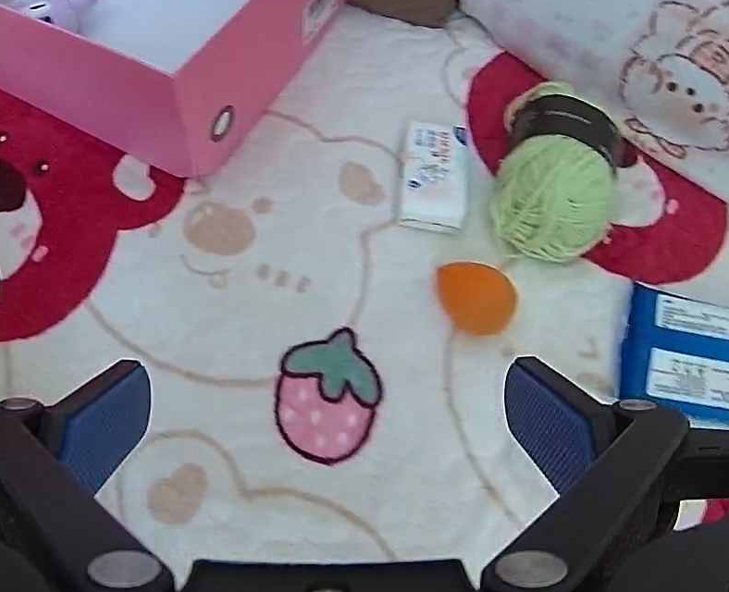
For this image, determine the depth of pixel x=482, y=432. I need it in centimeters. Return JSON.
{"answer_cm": 38.5}
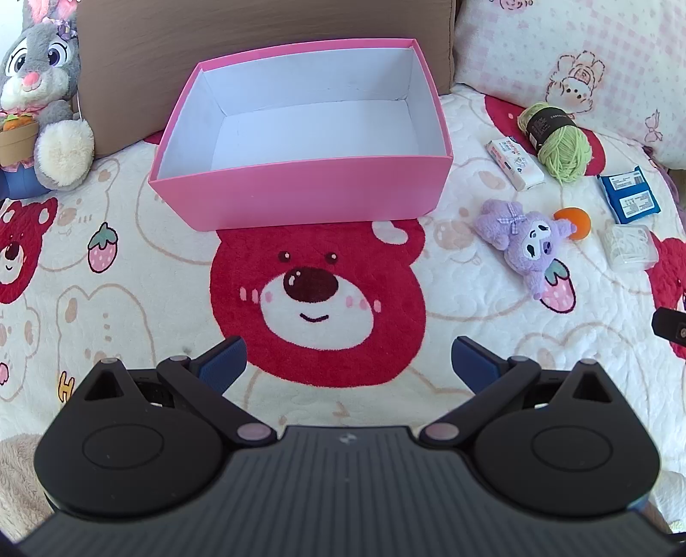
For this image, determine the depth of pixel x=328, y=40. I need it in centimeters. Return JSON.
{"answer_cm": 32.0}
